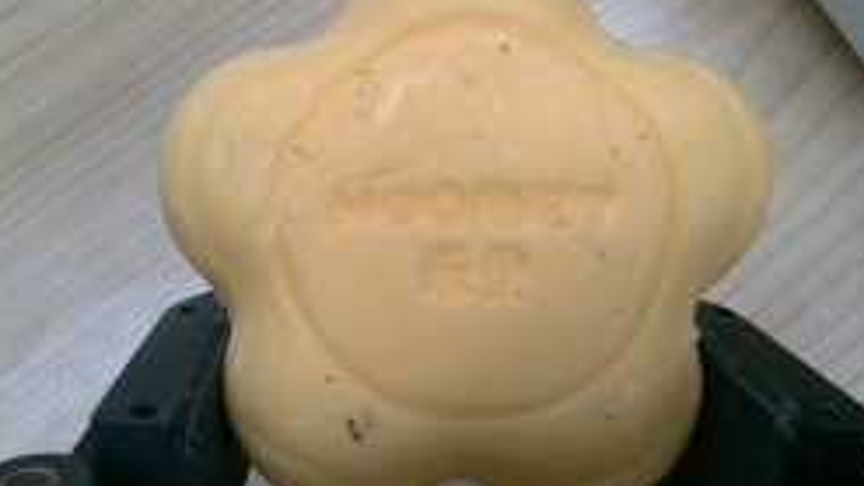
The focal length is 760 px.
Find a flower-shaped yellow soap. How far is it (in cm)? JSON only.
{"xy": [466, 183], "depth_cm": 6.2}
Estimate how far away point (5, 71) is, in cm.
14.7
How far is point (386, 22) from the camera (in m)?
0.066
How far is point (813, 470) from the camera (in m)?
0.068
